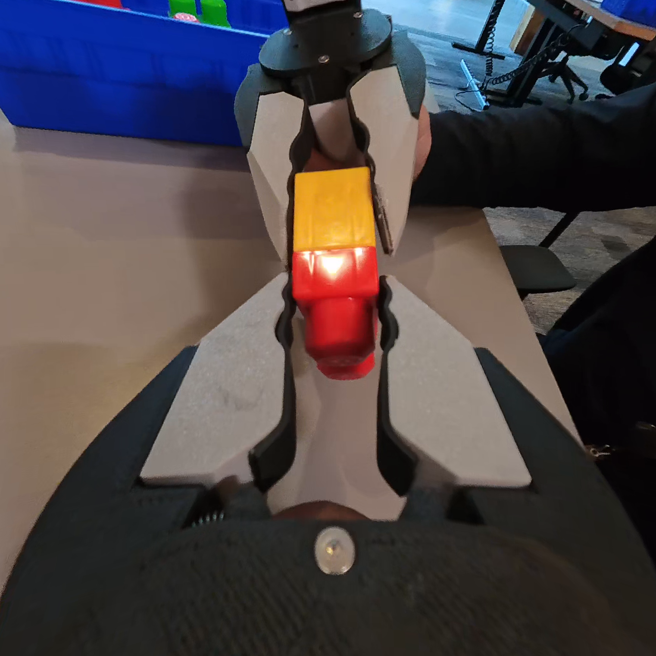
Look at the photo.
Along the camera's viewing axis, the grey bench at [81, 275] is 23 cm out.
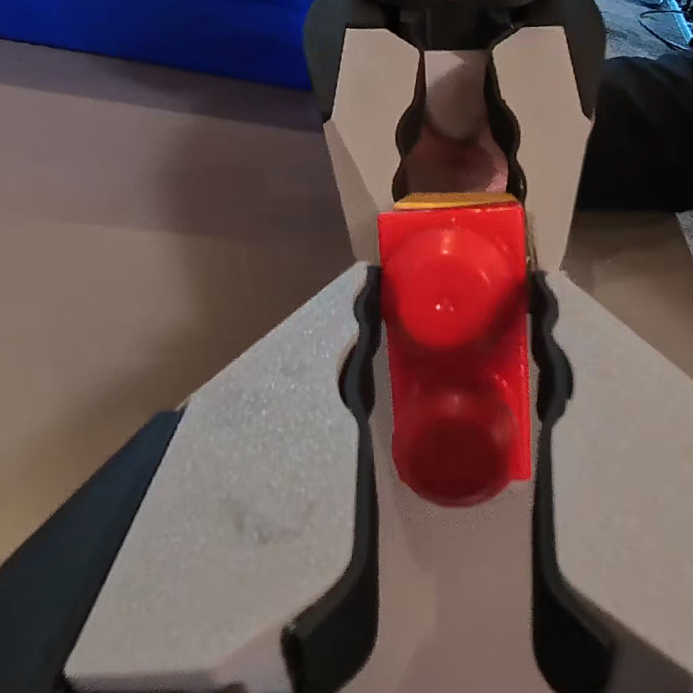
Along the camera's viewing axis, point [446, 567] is 24 cm out.
